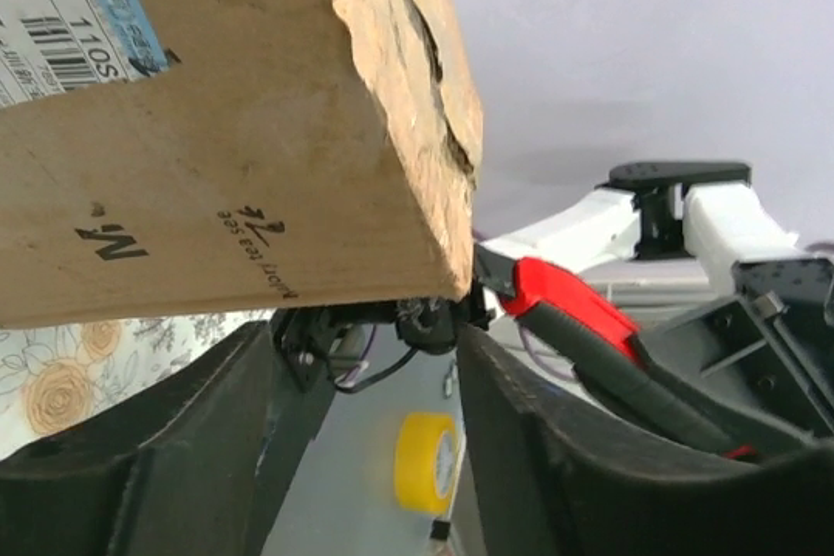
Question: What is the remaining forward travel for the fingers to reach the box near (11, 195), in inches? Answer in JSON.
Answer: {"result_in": 2.0}

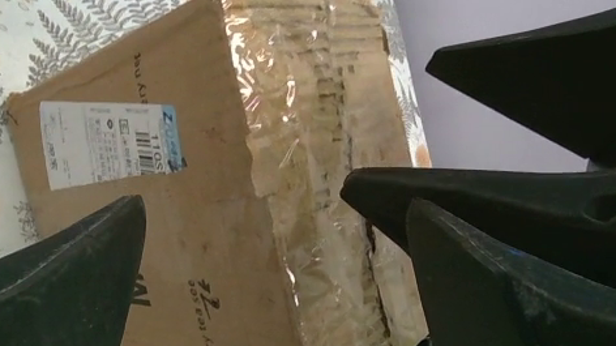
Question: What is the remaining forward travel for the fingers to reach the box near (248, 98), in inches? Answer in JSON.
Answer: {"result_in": 1.7}

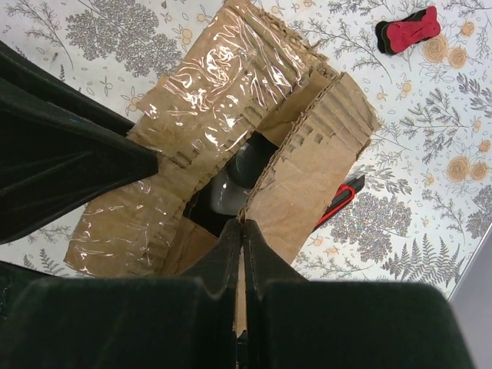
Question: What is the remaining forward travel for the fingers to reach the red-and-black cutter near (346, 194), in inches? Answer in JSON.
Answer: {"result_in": 6.9}

